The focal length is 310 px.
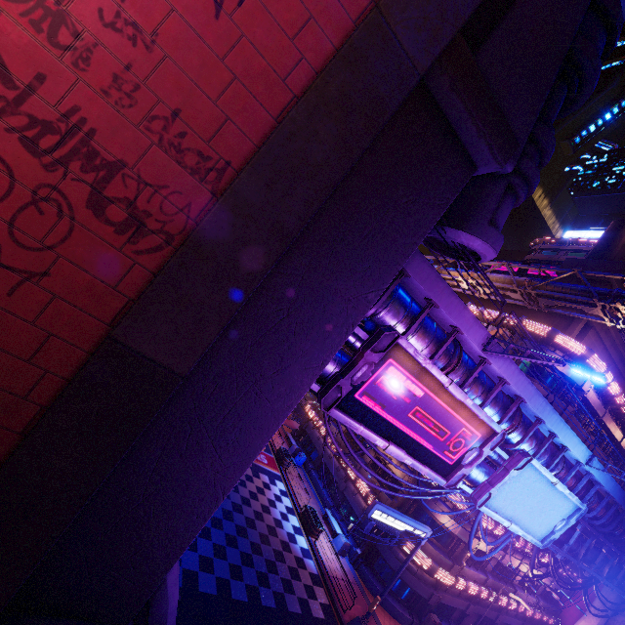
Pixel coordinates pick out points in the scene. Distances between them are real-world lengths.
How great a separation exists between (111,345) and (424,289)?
7.82 metres

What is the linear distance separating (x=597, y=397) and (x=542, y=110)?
84.1 feet

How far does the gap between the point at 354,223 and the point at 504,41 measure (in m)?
5.69

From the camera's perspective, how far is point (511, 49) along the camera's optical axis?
736 centimetres

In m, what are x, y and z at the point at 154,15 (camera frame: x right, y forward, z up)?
(-2.03, 4.02, 3.83)

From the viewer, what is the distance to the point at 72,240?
425 cm

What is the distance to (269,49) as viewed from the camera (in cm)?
457

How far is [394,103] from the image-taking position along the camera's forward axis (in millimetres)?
5125

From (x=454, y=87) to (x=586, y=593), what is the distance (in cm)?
3610

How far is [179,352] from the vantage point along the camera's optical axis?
4793mm

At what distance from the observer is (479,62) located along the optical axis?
7.14m

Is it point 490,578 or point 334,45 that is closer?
point 334,45

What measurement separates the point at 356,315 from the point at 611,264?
2852 centimetres

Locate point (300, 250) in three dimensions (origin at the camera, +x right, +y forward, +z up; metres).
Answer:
(-0.25, 6.35, 1.26)

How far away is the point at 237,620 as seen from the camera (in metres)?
14.1

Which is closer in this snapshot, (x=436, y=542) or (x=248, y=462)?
(x=248, y=462)

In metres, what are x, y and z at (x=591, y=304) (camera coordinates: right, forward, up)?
(17.58, 19.70, 0.52)

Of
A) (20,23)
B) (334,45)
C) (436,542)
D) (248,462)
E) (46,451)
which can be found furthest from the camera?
(436,542)

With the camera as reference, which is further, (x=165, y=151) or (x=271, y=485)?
(x=271, y=485)

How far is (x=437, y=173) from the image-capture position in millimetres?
7102

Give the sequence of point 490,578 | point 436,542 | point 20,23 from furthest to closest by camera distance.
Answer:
point 490,578
point 436,542
point 20,23

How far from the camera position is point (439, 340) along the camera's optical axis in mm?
10344

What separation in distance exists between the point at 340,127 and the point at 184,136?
7.68 feet
